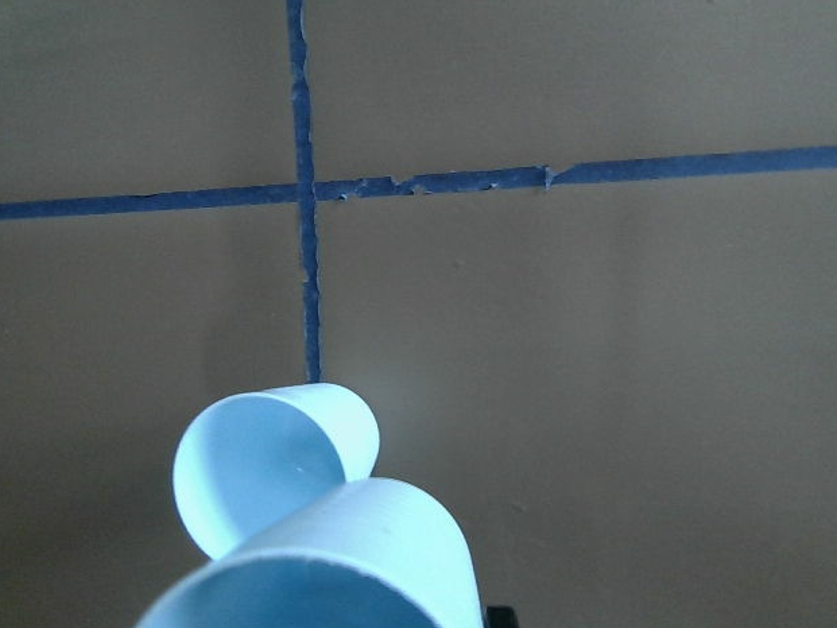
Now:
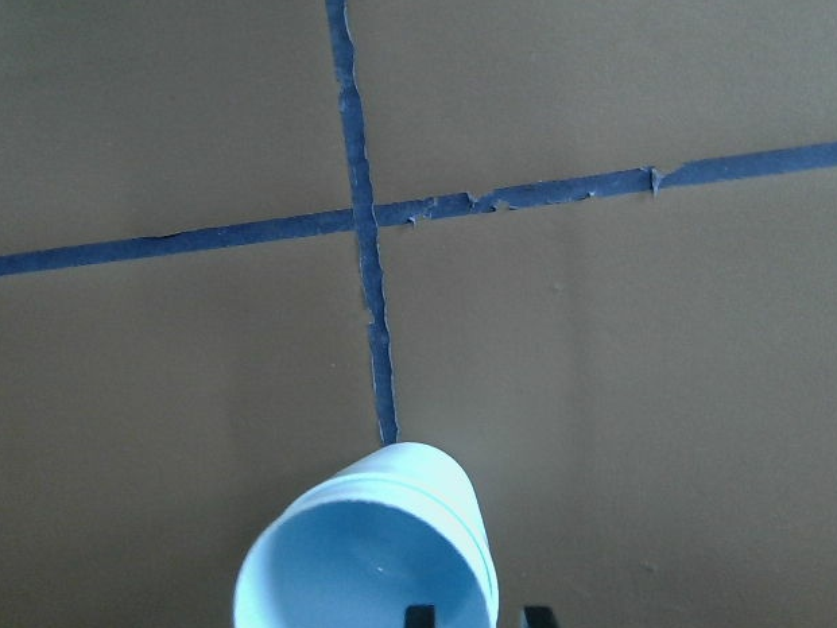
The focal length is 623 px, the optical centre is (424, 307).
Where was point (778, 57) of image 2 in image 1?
[663, 76]
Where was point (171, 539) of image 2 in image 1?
[136, 447]
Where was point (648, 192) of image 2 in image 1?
[542, 187]
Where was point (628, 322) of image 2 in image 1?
[516, 298]
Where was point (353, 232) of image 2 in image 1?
[296, 203]
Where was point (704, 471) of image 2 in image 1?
[569, 429]
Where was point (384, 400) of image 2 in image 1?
[312, 347]
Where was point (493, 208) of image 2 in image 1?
[412, 191]
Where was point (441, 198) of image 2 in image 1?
[369, 180]
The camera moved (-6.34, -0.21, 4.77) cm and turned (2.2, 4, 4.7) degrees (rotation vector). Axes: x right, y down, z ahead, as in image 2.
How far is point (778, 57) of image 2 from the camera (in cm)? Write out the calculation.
In image 1: (663, 76)
Lens distortion: small
Corrected for the turn = (663, 76) rotated by (-2.2, -4, -4.7) degrees = (594, 91)
Disparity in x = 594 - 778 = -184 px
Pixels from centre = 594 - 424 = 170 px
Depth = (focal length · move right - pixels from centre · move ahead) / disparity = (623 · (-6.34) - 170 · 4.77) / (-184) = (-3949.82 - 810.9) / (-184) = -4760.72 / (-184) = 25.9 cm
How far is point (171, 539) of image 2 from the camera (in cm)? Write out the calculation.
In image 1: (136, 447)
Lens distortion: small
Corrected for the turn = (136, 447) rotated by (-2.2, -4, -4.7) degrees = (92, 504)
Disparity in x = 92 - 171 = -79 px
Pixels from centre = 92 - 424 = -332 px
Depth = (focal length · move right - pixels from centre · move ahead) / disparity = (623 · (-6.34) - (-332) · 4.77) / (-79) = (-3949.82 - (-1583.64)) / (-79) = -2366.18 / (-79) = 30.0 cm
